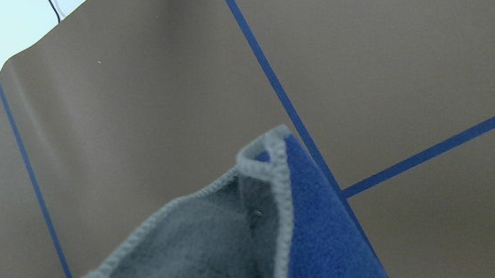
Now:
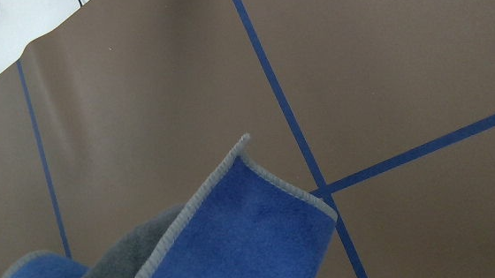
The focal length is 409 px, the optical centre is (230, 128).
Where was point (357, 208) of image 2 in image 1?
[373, 211]
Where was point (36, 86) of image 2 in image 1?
[19, 105]
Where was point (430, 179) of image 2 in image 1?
[444, 178]
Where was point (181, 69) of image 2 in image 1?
[179, 80]
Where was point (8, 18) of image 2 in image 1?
out of view
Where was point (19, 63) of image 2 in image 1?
out of view
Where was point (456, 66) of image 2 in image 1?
[462, 67]
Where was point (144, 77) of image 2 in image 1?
[139, 90]
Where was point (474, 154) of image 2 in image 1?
[485, 151]
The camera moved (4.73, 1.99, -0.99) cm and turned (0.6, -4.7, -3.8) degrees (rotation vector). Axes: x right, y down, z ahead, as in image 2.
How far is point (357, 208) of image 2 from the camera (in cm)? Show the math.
Match in image 1: (373, 211)
Lens distortion: small
With the camera's turn undone = (373, 211) rotated by (-0.6, 4.7, 3.8) degrees = (406, 229)
Shift in x = 406 - 357 = 49 px
Pixels from centre = 406 - 230 = 176 px
Depth = (focal length * move right - pixels from centre * move ahead) / shift = (409 * 4.73 - 176 * (-0.99)) / 49 = (1934.57 - (-174.24)) / 49 = 2108.81 / 49 = 43.0 cm
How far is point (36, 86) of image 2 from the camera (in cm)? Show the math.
Match in image 1: (19, 105)
Lens distortion: small
With the camera's turn undone = (19, 105) rotated by (-0.6, 4.7, 3.8) degrees = (62, 98)
Shift in x = 62 - 36 = 26 px
Pixels from centre = 62 - 230 = -168 px
Depth = (focal length * move right - pixels from centre * move ahead) / shift = (409 * 4.73 - (-168) * (-0.99)) / 26 = (1934.57 - 166.32) / 26 = 1768.25 / 26 = 68.0 cm
